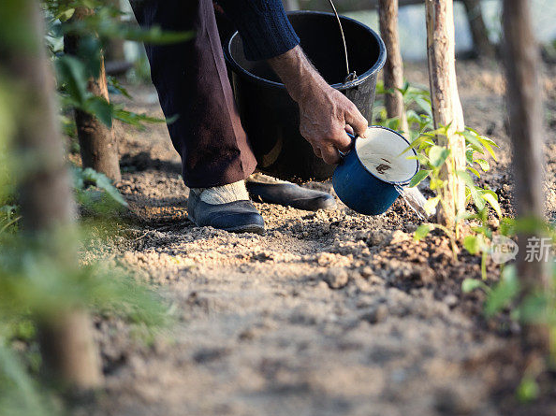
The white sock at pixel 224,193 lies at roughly 1.65 m from the camera.
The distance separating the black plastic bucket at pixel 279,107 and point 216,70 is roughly 0.12 m.
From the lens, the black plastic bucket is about 1.67 m away.
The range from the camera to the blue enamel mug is 1.57 m.
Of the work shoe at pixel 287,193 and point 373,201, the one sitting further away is the work shoe at pixel 287,193.
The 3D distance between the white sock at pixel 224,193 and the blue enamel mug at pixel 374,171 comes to 0.26 m.
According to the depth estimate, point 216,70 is 1.61 m from the camera.
